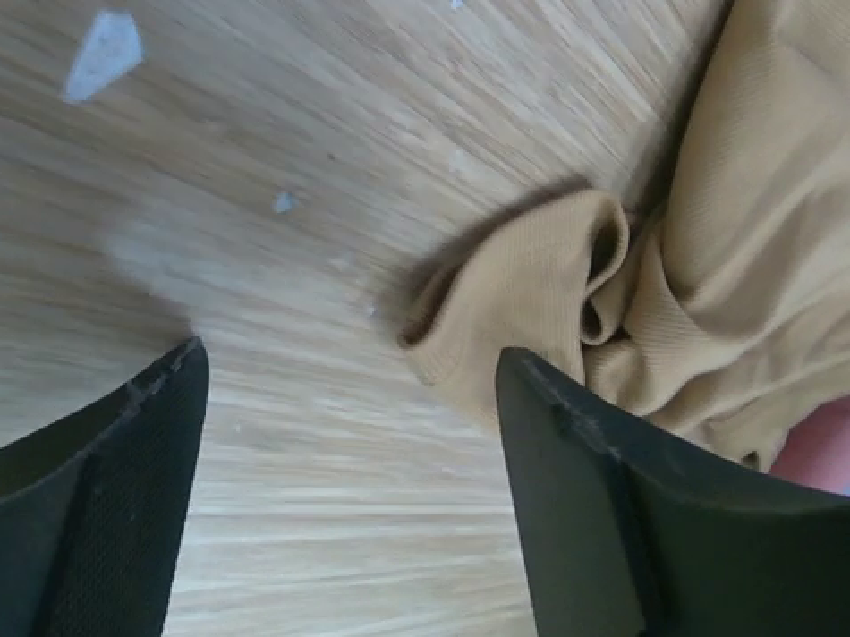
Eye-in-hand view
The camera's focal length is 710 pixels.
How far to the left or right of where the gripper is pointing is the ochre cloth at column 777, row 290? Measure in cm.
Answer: 12.7 cm to the right
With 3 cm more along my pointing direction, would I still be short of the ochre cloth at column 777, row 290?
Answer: Yes
